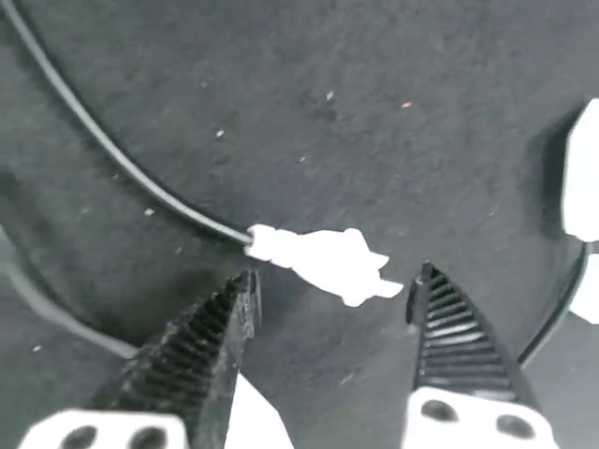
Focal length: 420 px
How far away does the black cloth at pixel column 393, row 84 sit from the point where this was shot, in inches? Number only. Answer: 5.1
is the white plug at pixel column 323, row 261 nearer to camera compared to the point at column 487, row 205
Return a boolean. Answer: True
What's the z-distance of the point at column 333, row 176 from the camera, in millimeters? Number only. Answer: 136
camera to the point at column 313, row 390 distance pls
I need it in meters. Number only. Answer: 0.181
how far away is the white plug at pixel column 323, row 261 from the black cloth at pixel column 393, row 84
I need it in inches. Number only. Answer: 2.5
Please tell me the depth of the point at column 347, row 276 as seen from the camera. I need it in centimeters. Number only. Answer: 16.0
